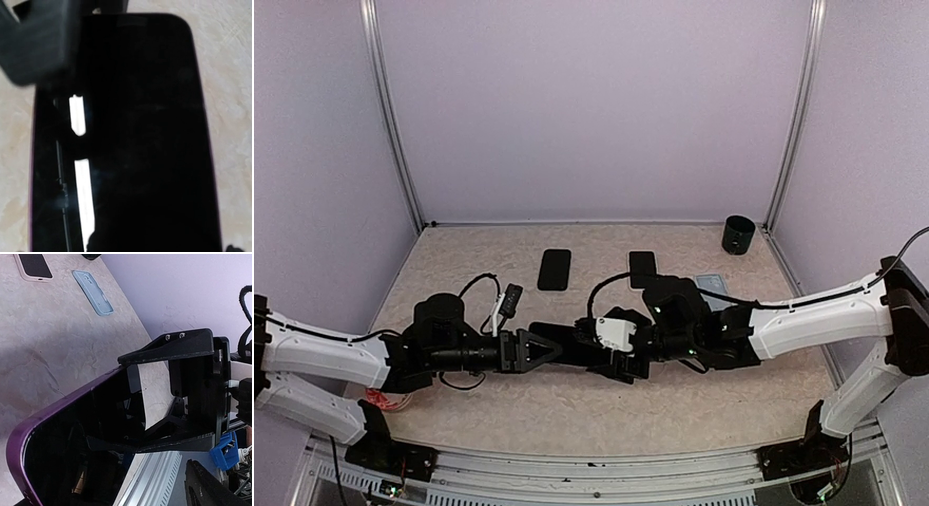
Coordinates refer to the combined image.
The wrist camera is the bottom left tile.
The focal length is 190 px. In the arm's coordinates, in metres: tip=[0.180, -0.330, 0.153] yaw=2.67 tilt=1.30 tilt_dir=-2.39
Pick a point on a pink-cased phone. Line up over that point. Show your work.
Pink-cased phone: at (33, 265)
Going straight down, the gripper lands at: (28, 479)
Error right in the picture ~ -0.136 m (as if seen from straight overhead; perspective puts the point's pixel right of the landing spot)
Error up in the picture ~ 0.338 m
Picture right, in the arm's axes = (cos(yaw), sin(yaw)) = (cos(2.67), sin(2.67)) = (-0.891, 0.454)
Picture up, in the arm's axes = (-sin(yaw), cos(yaw)) = (-0.454, -0.891)
Move = error right * picture right + error up * picture up = -0.136 * (-0.891, 0.454) + 0.338 * (-0.454, -0.891) = (-0.032, -0.363) m
Target = tip + move = (0.180, -0.330) + (-0.032, -0.363) = (0.148, -0.693) m
Length of the move = sqrt((-0.032)**2 + (-0.363)**2) = 0.364 m
Lined up already (within 0.02 m)? 0.364 >= 0.02, so no
